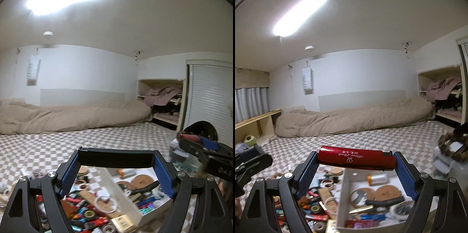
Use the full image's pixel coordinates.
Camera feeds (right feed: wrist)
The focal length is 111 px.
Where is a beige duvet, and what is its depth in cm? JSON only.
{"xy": [355, 118], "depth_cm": 111.4}
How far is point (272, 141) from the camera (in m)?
0.92
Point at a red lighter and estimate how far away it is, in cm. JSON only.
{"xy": [353, 157], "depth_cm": 10.1}
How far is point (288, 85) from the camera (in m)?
1.24
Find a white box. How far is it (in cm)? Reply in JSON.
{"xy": [343, 181], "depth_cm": 34.6}
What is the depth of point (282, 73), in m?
1.18
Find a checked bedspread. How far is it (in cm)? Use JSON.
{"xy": [373, 141], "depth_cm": 85.5}
